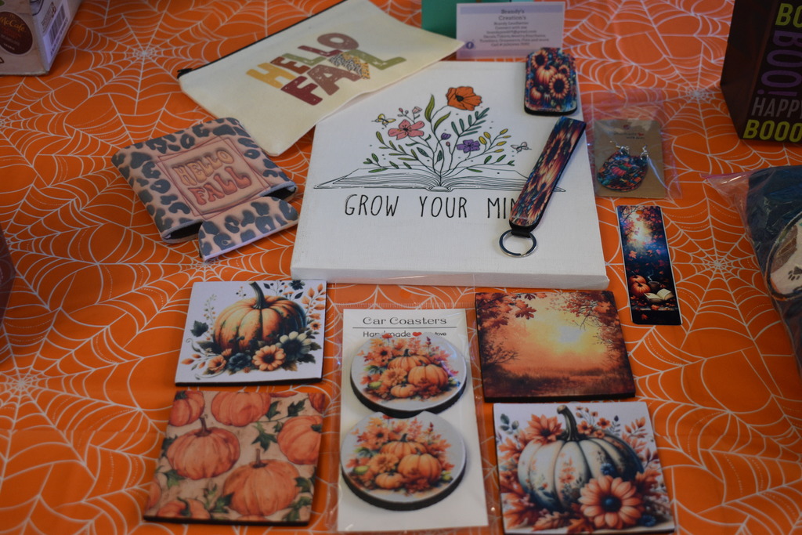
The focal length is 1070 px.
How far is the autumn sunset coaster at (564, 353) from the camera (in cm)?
67.6
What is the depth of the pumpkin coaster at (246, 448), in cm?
61.6
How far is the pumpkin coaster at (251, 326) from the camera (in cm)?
69.1
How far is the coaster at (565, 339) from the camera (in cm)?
67.6
